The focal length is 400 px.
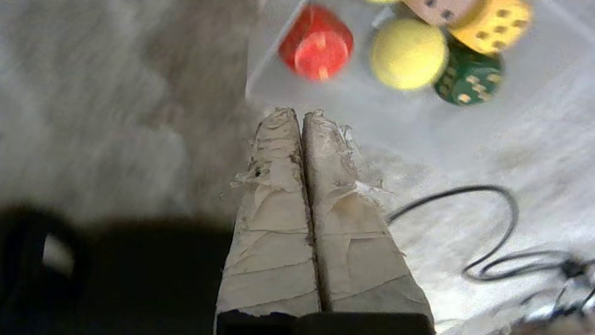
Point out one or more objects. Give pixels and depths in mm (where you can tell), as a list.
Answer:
- clear plastic box [559, 26]
- yellow die [493, 19]: 334 mm

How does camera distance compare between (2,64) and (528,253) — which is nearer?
(2,64)

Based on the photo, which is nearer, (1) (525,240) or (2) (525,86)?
(2) (525,86)

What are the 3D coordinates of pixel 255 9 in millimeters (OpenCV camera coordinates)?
(-38, -138, 335)

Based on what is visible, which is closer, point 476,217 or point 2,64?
point 2,64

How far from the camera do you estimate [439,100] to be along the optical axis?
458 millimetres

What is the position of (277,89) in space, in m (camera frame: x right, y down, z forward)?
(-0.021, -0.080, 0.398)

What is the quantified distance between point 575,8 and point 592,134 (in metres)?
0.235

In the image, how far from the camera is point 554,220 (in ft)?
2.422

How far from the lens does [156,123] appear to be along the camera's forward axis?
39.8cm

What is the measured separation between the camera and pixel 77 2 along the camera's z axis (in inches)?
11.67

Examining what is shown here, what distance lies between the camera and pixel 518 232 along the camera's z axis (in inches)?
29.10

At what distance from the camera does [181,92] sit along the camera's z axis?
37.8 cm

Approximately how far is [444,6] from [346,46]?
0.081 metres

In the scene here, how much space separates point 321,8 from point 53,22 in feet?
0.730

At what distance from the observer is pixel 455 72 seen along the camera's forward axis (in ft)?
1.251

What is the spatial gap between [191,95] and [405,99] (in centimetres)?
23.4

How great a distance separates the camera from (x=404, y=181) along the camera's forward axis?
55.7cm
